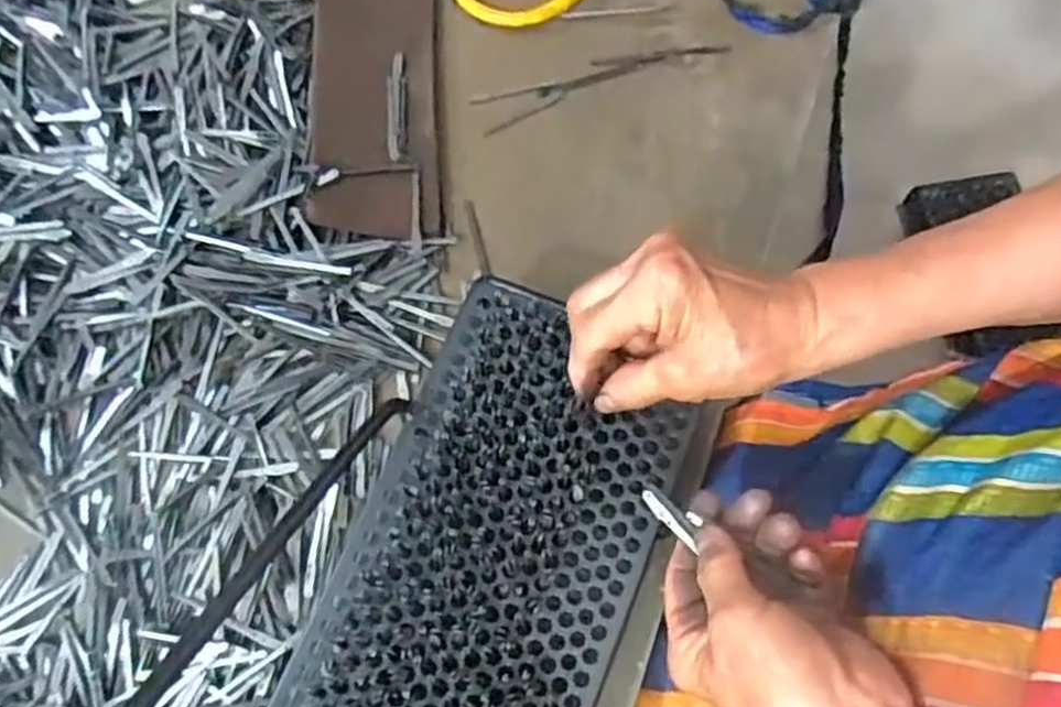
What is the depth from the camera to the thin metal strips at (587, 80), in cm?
59.6
